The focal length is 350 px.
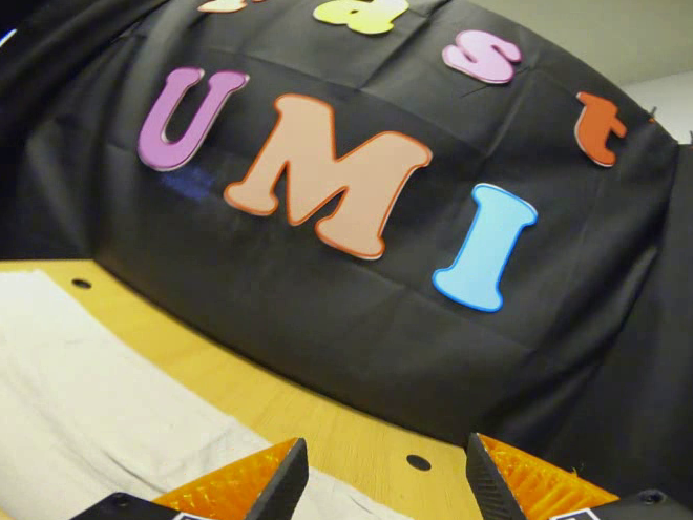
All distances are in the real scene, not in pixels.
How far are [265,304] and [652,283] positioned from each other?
42.26 inches

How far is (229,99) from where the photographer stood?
27.25 inches

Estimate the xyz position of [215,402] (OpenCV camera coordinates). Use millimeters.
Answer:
(-237, 272, 509)

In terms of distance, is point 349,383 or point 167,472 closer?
point 167,472

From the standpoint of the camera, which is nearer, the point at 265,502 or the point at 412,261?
the point at 265,502

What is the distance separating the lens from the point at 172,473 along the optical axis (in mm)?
279

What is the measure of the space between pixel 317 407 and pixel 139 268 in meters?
0.61

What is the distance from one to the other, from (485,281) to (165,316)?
2.608 ft

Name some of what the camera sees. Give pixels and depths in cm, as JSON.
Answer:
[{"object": "black booth cloth", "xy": [658, 333], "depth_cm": 58.7}, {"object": "warm yellow wooden table", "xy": [301, 427], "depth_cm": 55.1}]

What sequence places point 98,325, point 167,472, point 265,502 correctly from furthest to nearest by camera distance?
point 98,325 > point 167,472 > point 265,502

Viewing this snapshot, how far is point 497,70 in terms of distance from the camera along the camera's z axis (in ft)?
2.31

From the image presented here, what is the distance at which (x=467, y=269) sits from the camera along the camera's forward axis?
28.16 inches

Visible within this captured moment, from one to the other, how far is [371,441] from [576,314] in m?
0.62

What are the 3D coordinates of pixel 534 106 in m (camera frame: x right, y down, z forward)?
(0.479, -0.488, 0.714)

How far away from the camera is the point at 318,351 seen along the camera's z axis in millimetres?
739

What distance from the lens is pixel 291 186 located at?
0.73m

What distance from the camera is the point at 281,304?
2.460 feet

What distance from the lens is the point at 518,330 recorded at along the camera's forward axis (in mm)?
704
